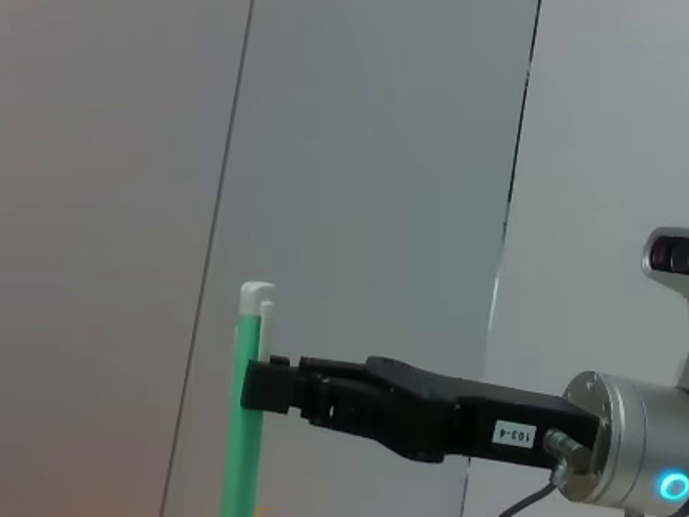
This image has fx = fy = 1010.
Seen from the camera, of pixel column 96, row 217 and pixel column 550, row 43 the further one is pixel column 550, row 43.
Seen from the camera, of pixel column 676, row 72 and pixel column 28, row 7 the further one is pixel column 676, row 72.
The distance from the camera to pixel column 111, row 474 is 599 millimeters.
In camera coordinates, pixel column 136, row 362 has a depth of 608 millimeters.
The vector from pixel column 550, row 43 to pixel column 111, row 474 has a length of 616 millimeters.
